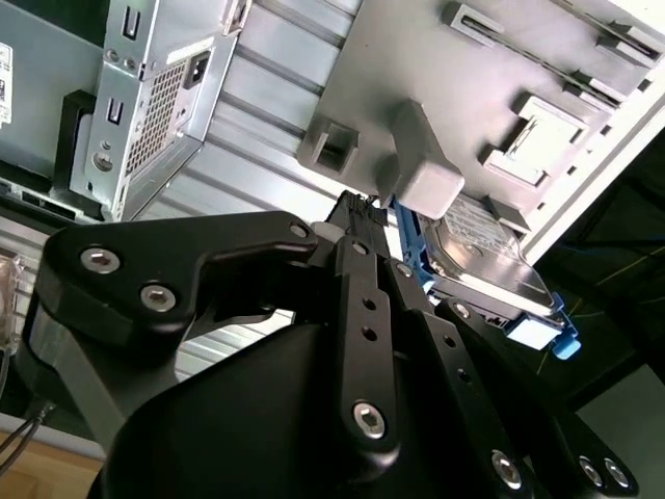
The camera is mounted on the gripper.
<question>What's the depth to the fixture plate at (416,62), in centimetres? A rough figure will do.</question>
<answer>31</answer>
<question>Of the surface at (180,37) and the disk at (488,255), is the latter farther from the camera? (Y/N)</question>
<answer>Y</answer>
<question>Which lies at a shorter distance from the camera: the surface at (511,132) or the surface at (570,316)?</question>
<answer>surface at (511,132)</answer>
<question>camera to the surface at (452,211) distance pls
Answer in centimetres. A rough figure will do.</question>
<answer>31</answer>
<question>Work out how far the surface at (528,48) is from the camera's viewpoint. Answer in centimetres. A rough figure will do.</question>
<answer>30</answer>
